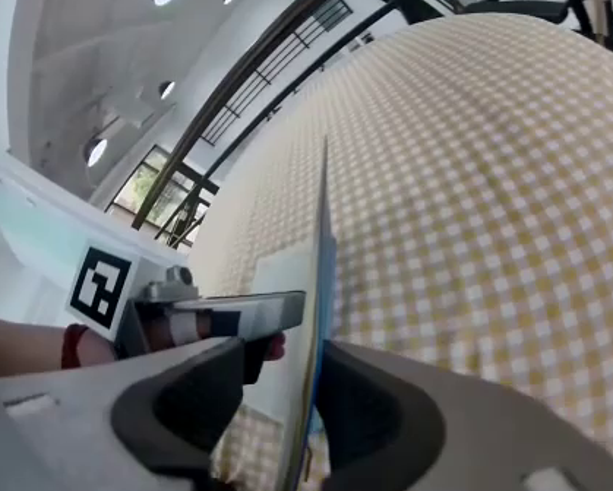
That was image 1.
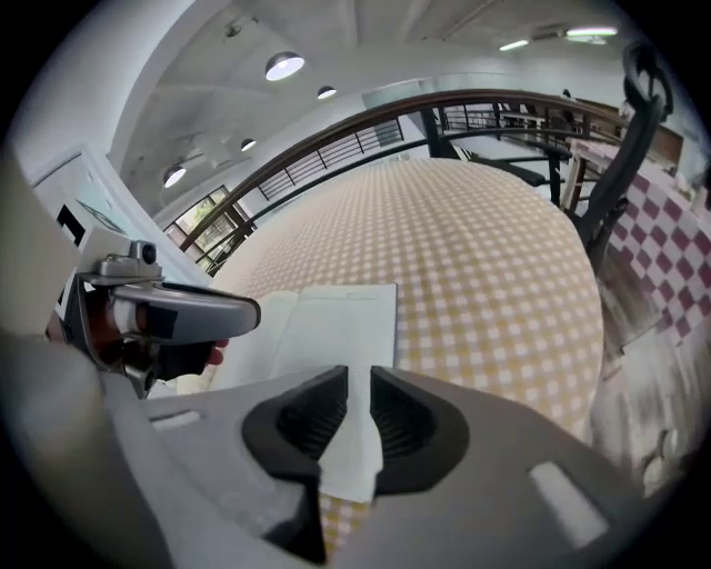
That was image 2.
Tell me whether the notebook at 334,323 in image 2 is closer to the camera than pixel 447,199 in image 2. Yep
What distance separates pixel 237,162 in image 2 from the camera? About 5.510 m
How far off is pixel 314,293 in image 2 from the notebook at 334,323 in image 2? About 0.074 m
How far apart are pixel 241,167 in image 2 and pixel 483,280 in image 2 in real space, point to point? About 9.270 m
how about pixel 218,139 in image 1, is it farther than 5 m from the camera Yep
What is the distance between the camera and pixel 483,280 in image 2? About 0.175 m
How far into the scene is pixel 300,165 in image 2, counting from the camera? About 6.968 m
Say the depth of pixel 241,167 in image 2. About 5.743 m
